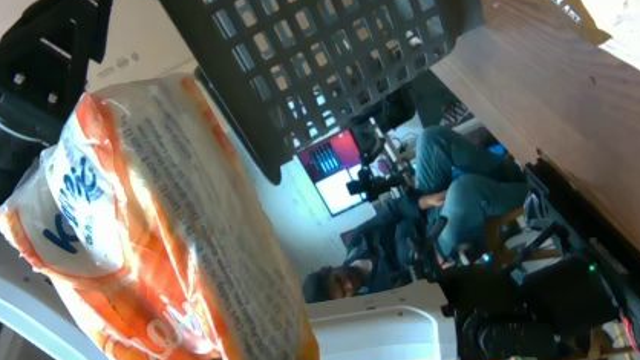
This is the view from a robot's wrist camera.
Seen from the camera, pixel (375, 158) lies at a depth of 295.2 centimeters.
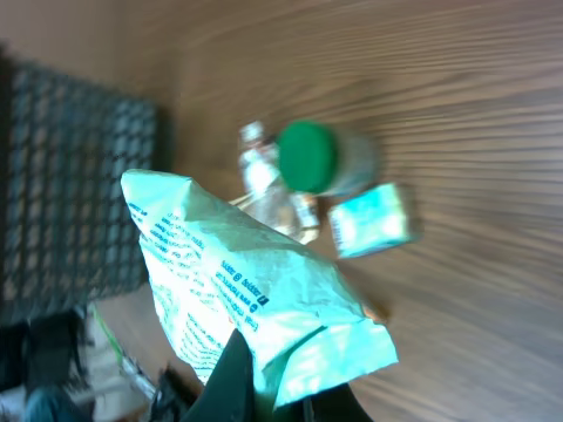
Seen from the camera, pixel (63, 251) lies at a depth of 57.9 centimeters.
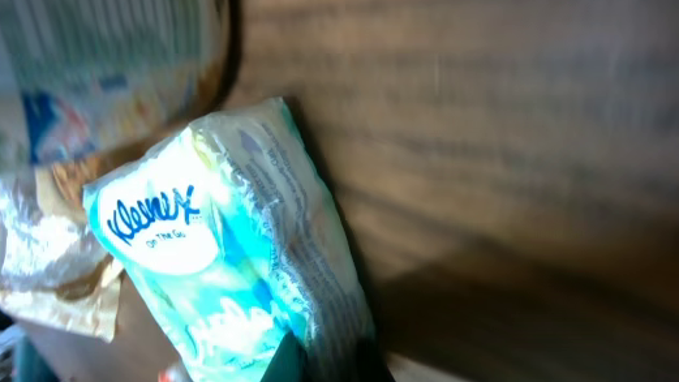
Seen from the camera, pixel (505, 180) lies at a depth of 6.6 centimeters.
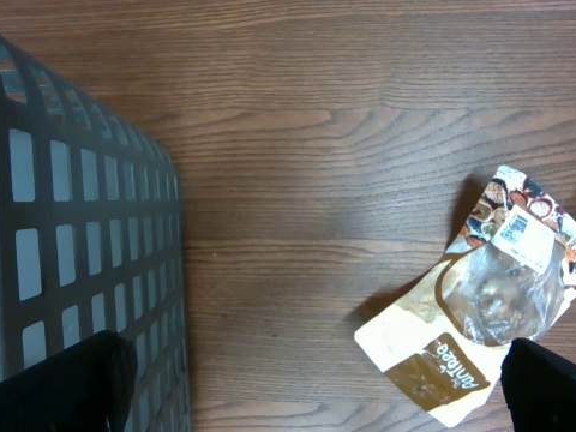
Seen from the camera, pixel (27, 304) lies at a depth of 13.8 centimeters.
